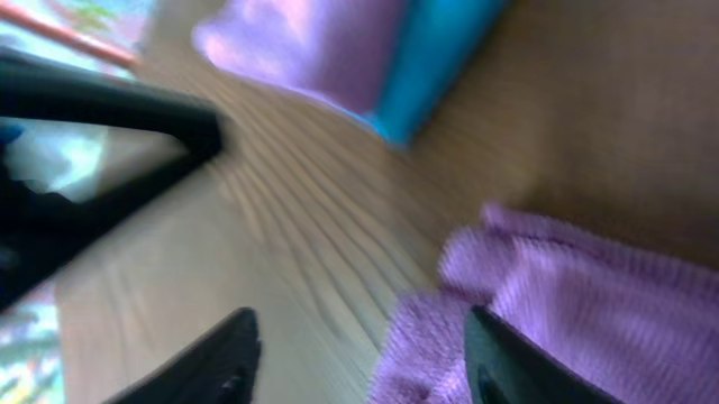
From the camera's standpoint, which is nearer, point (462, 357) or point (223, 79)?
point (462, 357)

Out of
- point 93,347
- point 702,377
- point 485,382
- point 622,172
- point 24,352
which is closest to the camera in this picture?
point 485,382

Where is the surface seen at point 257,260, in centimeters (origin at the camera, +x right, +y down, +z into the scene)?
(-7.3, 4.5, 27.1)

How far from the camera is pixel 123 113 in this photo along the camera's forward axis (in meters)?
0.09

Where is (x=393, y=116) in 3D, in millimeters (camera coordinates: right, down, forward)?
(19, -43, 185)

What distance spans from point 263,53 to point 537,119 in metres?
0.15

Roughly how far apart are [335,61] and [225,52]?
9.6cm

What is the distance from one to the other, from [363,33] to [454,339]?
0.452 feet

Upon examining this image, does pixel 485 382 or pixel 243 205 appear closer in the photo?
pixel 485 382

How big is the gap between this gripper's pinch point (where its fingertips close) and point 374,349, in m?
0.10

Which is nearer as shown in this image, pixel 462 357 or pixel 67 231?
pixel 67 231

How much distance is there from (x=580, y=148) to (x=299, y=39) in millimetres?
141

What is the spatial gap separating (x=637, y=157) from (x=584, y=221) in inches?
1.11

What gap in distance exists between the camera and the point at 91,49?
2.538 ft

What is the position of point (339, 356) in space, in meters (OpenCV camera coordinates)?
(-0.009, 0.087, 0.203)

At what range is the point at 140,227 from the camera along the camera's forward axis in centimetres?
44.7

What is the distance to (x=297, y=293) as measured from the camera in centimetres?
23.6

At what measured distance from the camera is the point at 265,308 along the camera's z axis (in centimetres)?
25.5

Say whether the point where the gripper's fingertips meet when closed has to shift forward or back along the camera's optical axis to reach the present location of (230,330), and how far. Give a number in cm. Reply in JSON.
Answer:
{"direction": "back", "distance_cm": 1.8}

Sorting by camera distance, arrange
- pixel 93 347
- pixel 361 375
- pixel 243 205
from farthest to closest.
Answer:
pixel 93 347 → pixel 243 205 → pixel 361 375

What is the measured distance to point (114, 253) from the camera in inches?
19.70

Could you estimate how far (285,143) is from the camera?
27.2 centimetres

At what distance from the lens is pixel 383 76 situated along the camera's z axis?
0.586 ft

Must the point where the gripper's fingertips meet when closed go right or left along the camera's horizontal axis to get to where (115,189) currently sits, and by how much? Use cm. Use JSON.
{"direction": "left", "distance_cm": 7.1}

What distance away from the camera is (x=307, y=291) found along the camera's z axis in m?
0.23

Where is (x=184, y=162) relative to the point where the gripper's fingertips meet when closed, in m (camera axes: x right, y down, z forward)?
(-0.052, -0.047, 0.017)

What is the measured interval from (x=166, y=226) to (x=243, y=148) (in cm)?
15.2
